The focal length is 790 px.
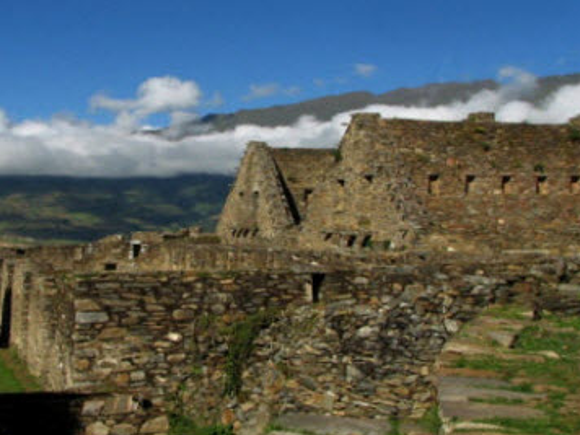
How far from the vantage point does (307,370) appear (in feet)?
32.0

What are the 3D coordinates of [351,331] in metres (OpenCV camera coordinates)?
(0.72, 1.36, 9.64)

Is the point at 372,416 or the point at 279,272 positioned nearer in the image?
the point at 372,416

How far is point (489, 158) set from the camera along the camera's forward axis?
21.2 metres

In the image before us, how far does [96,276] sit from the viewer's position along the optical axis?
33.1ft

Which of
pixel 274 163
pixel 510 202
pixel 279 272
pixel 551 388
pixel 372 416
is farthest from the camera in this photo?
pixel 274 163

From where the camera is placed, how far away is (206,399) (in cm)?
1024

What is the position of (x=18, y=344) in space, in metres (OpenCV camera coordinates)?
(-6.80, 3.20, 19.38)

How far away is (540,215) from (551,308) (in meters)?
10.7

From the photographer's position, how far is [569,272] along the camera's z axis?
1069 centimetres

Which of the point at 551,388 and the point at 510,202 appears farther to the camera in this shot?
the point at 510,202

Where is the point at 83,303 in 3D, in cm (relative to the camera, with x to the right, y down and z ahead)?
(-261, 110, 989)

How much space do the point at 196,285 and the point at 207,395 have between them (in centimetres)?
142

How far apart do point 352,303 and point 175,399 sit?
258 centimetres

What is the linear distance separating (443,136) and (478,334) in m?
13.0

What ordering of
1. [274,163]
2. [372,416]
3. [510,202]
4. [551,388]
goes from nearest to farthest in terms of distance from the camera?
[551,388]
[372,416]
[510,202]
[274,163]

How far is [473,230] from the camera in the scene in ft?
65.3

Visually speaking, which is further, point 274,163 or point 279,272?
point 274,163

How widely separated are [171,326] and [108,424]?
2.39m

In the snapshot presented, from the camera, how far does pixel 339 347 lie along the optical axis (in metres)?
9.62

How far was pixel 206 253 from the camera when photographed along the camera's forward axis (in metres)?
21.3

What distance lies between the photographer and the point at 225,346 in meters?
10.3

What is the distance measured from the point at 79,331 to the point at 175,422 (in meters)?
1.69
